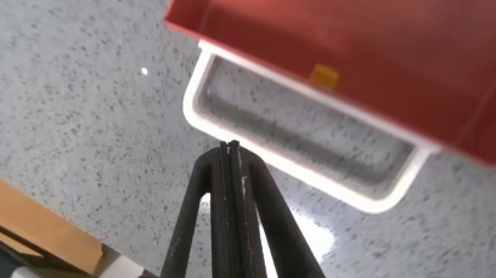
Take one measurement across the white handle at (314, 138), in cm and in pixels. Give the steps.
Real size ≈ 14.9 cm
Edge pixels: (190, 82), (411, 182)
Apparent size = √((411 - 190)² + (182 - 82)²) = 243 px
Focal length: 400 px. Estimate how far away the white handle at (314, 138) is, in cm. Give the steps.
Depth = focal length · real size / apparent size = 400 · 14.9 / 243 = 24.5 cm
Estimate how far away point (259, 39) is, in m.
0.275
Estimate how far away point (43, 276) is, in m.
0.409
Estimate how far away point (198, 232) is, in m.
0.316
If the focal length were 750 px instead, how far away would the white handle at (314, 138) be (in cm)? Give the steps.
Depth = focal length · real size / apparent size = 750 · 14.9 / 243 = 46.0 cm
